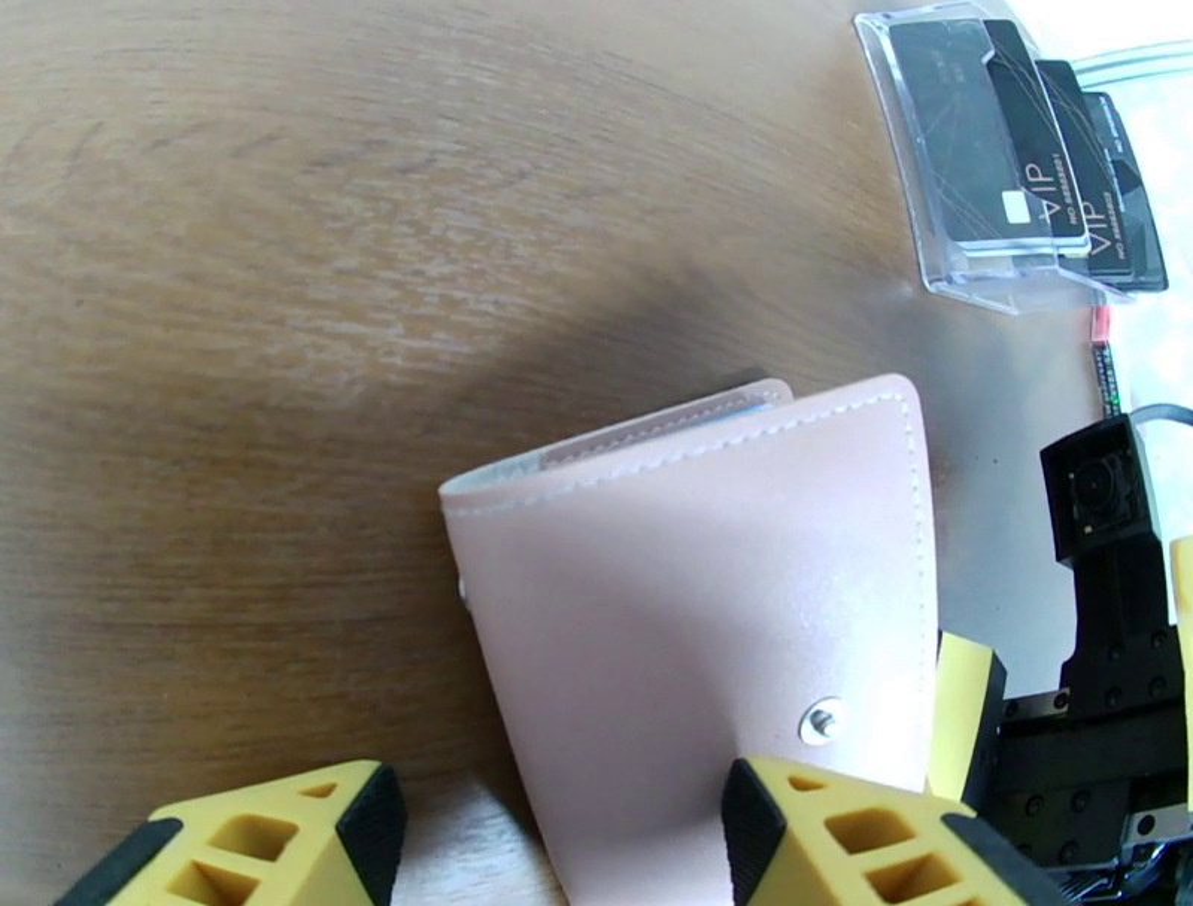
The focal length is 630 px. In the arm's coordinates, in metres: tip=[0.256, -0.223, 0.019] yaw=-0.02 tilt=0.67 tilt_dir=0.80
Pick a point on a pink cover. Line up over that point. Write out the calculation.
Pink cover: pixel (698, 571)
Where the gripper would land: (587, 777)
Offset right in the picture ~ 0.009 m
Offset up in the picture ~ 0.034 m
Picture right, in the arm's axes = (cos(yaw), sin(yaw)) = (cos(-0.02), sin(-0.02)) = (1.000, -0.020)
Picture up, in the arm's axes = (-sin(yaw), cos(yaw)) = (0.020, 1.000)
Move = offset right * picture right + offset up * picture up = 0.009 * (1.000, -0.020) + 0.034 * (0.020, 1.000) = (0.010, 0.034) m
Target = tip + move = (0.256, -0.223) + (0.010, 0.034) = (0.266, -0.189) m
Length of the move = sqrt(0.010**2 + 0.034**2) = 0.035 m
Lined up to begin with (within 0.02 m)? 0.035 >= 0.02, so no
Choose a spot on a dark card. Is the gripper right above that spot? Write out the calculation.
Dark card: pixel (1046, 167)
Where the gripper would land: (587, 777)
Offset right in the picture ~ 0.155 m
Offset up in the picture ~ 0.146 m
Picture right, in the arm's axes = (cos(yaw), sin(yaw)) = (cos(-0.02), sin(-0.02)) = (1.000, -0.020)
Picture up, in the arm's axes = (-sin(yaw), cos(yaw)) = (0.020, 1.000)
Move = offset right * picture right + offset up * picture up = 0.155 * (1.000, -0.020) + 0.146 * (0.020, 1.000) = (0.158, 0.143) m
Target = tip + move = (0.256, -0.223) + (0.158, 0.143) = (0.414, -0.080) m
Length of the move = sqrt(0.158**2 + 0.143**2) = 0.213 m
Lined up (within 0.02 m)? 0.213 >= 0.02, so no
